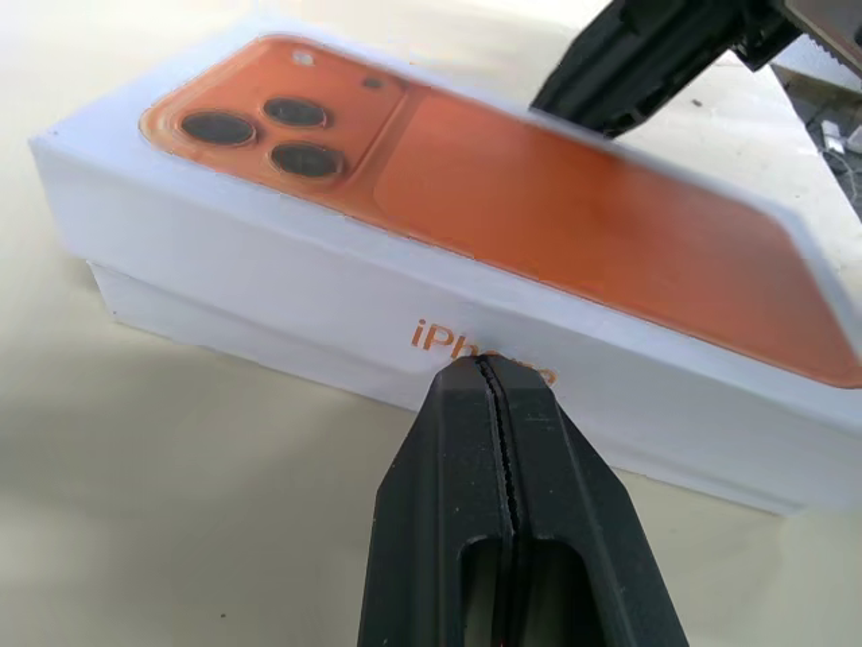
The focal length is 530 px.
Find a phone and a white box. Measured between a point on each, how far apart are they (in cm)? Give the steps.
Phone: pixel (423, 162), depth ≈ 11.8 cm
White box: pixel (225, 263), depth ≈ 9.8 cm
Difference in the image plane ≈ 4.4 cm
Depth difference = 11.8 − 9.8 = 2.0 cm
Straight-line distance = √(difference in the image plane² + depth difference²) = √(4.4² + 2.0²) = 4.8 cm
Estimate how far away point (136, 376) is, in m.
0.119
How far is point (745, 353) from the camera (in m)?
0.101
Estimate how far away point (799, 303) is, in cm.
12.1
